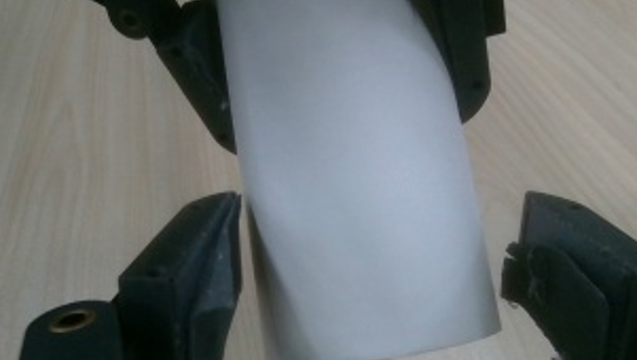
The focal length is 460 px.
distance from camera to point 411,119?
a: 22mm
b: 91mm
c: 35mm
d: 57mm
b
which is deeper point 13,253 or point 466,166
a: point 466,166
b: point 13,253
b
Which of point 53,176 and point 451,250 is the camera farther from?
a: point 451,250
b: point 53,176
b
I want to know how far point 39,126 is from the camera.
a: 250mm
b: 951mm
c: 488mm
a
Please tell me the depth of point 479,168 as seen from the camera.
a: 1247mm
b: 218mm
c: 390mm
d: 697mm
b
